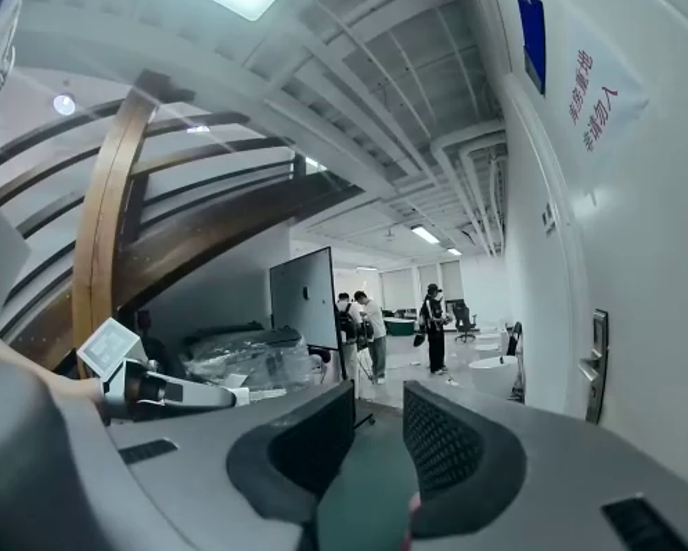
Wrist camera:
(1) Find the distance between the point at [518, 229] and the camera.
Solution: The camera is 5.1ft from the point at [518, 229].
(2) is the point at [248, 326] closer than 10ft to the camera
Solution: Yes.
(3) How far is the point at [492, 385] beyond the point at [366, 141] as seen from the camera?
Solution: 1.5ft.
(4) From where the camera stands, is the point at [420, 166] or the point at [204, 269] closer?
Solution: The point at [420, 166] is closer to the camera.
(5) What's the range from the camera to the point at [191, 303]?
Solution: Depth: 6.3ft.
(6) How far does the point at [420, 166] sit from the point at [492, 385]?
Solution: The distance is about 9.1ft.
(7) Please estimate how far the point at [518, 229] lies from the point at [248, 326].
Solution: I'd say 9.1ft.
